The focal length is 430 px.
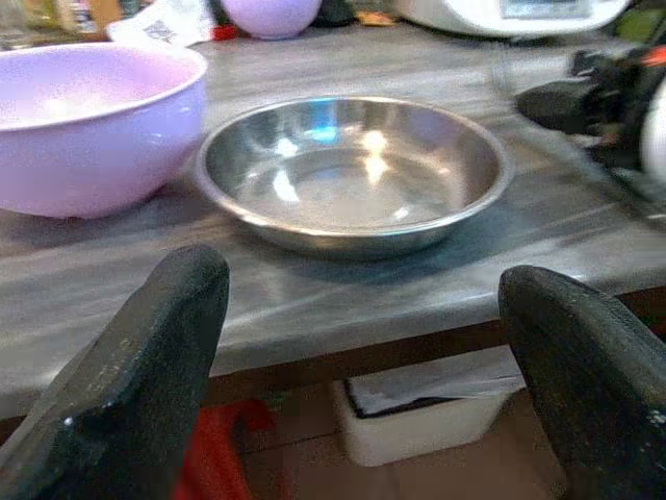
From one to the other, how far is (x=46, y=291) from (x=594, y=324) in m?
0.204

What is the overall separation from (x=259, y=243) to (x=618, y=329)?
0.164 m

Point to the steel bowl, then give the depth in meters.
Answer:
(352, 172), 0.253 meters

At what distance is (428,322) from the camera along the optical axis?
18.1 centimetres

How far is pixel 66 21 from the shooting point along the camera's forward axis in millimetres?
552

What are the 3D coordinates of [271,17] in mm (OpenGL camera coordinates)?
(-81, 300, -543)

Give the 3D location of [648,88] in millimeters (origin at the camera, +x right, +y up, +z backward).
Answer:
(147, 76, -196)

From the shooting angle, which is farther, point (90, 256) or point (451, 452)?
point (451, 452)

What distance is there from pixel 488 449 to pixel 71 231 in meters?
0.892

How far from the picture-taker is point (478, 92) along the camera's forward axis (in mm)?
390

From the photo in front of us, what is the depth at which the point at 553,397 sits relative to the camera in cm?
7.7

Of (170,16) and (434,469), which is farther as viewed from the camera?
(434,469)

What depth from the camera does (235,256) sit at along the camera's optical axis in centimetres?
20.1

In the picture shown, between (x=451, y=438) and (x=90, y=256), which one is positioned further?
(x=451, y=438)

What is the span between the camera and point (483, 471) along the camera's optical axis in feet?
2.729

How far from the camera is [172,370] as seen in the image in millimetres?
69

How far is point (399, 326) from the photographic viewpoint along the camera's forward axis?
0.588 feet

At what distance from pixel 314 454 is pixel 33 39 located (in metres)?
0.833
